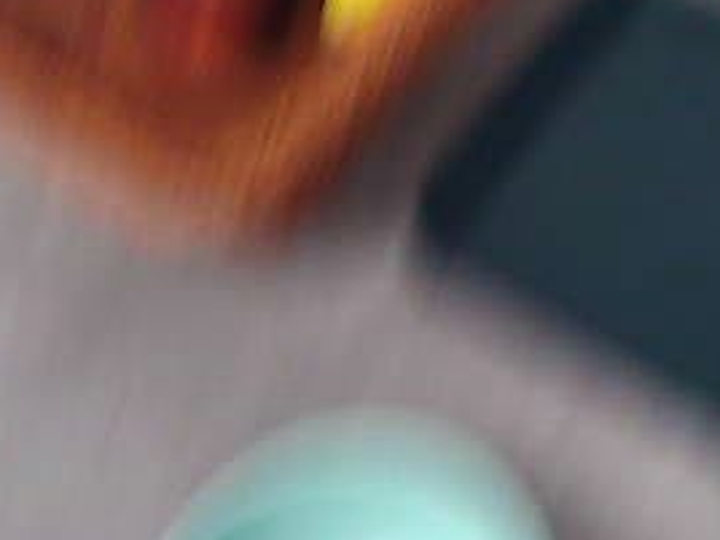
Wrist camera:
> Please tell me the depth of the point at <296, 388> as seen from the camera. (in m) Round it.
The depth is 0.43 metres.
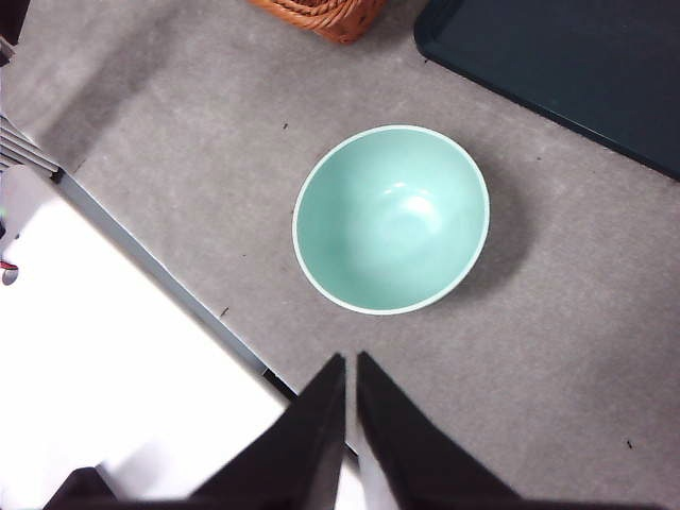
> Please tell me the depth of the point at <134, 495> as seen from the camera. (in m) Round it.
The depth is 0.34 metres.
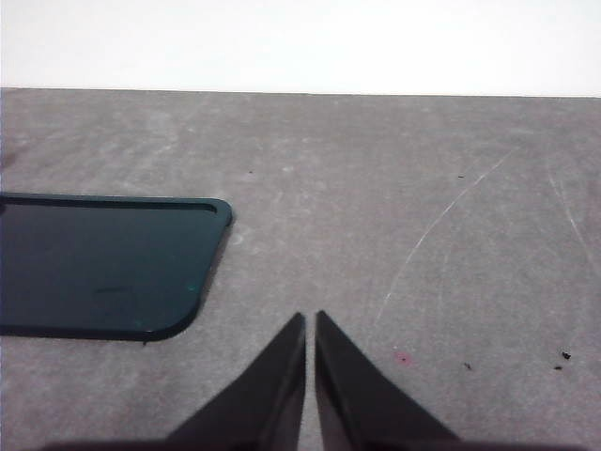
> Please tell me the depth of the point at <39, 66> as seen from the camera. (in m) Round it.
The depth is 0.68 metres.
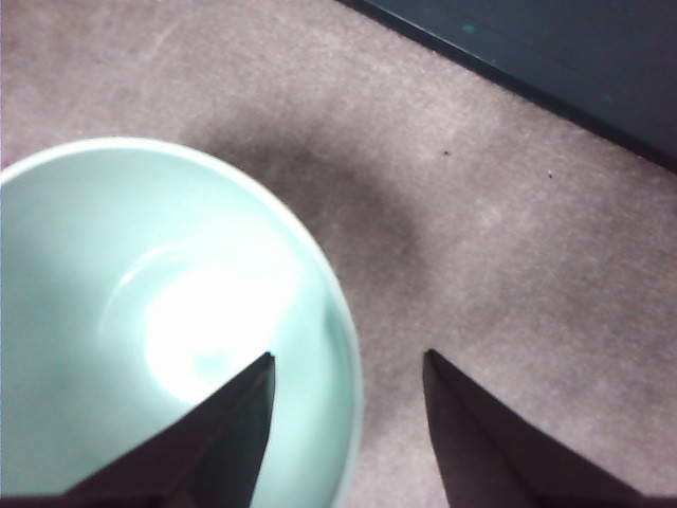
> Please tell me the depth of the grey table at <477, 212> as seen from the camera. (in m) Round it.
The depth is 0.16 metres.
